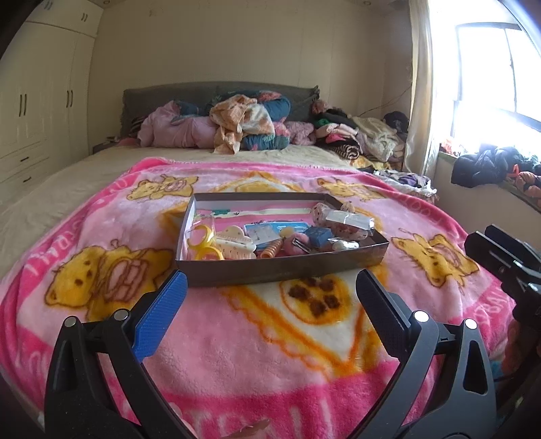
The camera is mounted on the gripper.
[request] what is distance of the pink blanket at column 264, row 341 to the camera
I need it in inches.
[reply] approximately 6.9 in
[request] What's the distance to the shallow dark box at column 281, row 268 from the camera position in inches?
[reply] approximately 9.5 in
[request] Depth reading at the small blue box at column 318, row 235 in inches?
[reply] approximately 11.4 in
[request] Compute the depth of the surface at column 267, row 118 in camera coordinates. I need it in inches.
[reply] approximately 47.8 in
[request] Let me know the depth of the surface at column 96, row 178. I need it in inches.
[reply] approximately 25.8 in
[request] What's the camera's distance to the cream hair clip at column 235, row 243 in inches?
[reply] approximately 10.6 in
